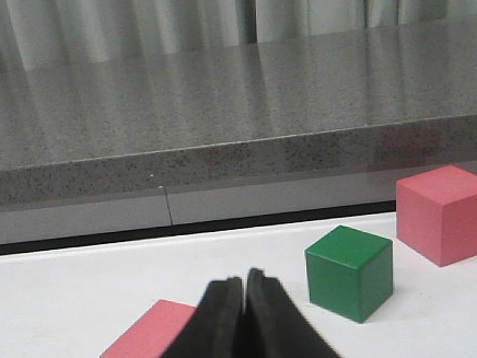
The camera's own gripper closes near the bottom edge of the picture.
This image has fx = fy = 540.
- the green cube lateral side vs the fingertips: Right.
